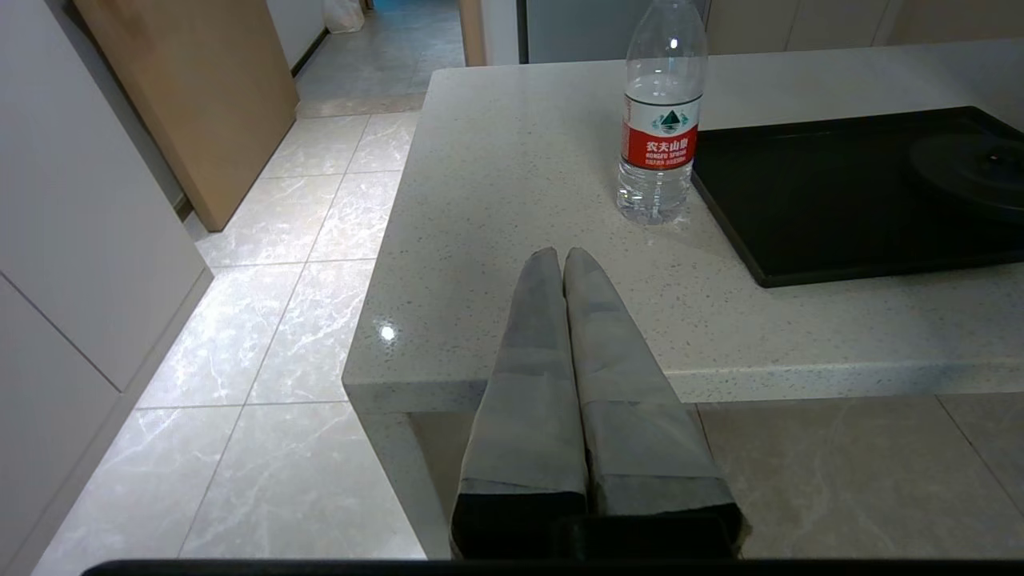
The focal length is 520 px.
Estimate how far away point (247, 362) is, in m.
1.606
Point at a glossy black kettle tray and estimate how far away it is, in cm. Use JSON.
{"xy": [826, 218], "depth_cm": 49.0}
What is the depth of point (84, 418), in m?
1.347
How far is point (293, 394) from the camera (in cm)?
151.0
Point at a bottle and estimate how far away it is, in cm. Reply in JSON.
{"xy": [666, 58], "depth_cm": 40.2}
